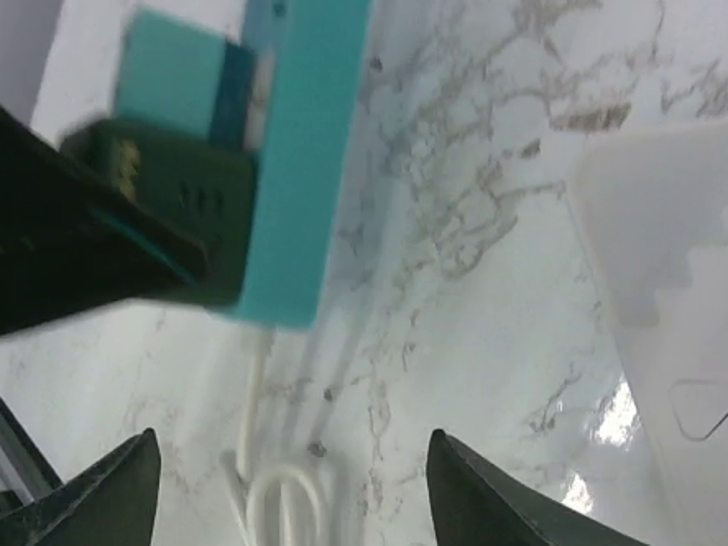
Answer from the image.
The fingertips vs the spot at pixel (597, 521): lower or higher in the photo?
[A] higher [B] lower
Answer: A
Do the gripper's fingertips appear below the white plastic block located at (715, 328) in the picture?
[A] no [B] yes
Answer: B
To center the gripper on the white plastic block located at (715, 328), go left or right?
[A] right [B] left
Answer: A
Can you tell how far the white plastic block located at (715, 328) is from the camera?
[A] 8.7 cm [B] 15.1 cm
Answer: B
